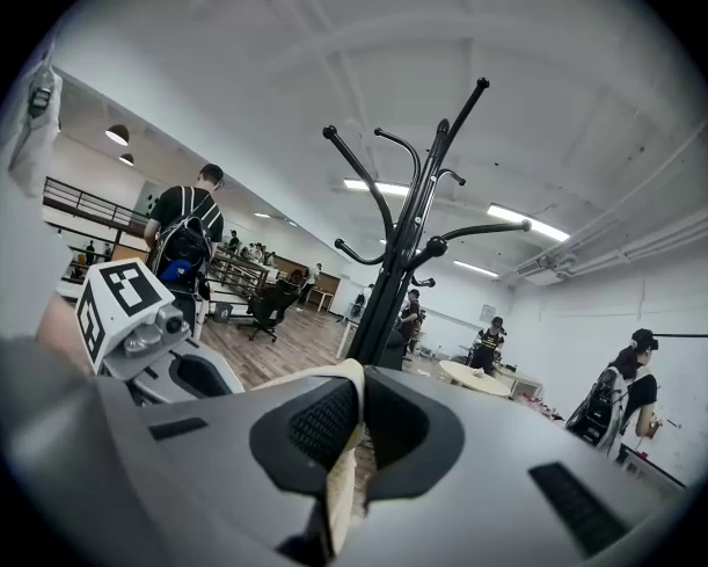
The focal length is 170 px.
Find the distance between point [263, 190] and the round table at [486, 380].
I get 4.49m.
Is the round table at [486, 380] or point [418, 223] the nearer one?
point [418, 223]
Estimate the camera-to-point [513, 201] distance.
It's 2.12m away.
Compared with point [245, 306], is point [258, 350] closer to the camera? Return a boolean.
True
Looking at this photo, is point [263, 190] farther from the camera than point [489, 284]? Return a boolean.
False
